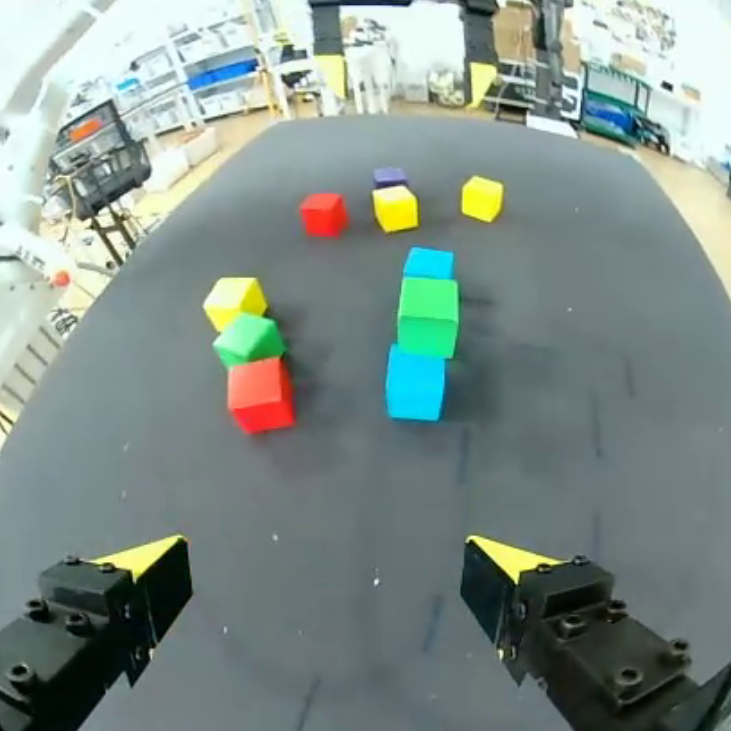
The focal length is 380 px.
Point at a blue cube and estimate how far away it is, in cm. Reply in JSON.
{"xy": [418, 378], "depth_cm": 19.1}
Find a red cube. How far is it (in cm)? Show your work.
Pixel: (258, 386)
Opposite edges: (253, 363), (265, 428)
Size in pixels = √((265 − 253)² + (428 − 363)²) = 66 px
Physical size ≈ 3.8 cm
Depth = focal length × physical size ÷ size in pixels = 380 × 3.8 ÷ 66 = 21.9 cm
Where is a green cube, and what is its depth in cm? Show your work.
Pixel: (429, 301)
Opposite edges: (398, 315), (457, 319)
Size in pixels = √((457 − 398)² + (319 − 315)²) = 59 px
Physical size ≈ 2.8 cm
Depth = focal length × physical size ÷ size in pixels = 380 × 2.8 ÷ 59 = 18.0 cm
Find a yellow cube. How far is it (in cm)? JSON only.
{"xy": [233, 296], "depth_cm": 24.8}
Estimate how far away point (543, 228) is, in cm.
29.3
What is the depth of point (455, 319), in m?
0.170
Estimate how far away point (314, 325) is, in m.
0.263
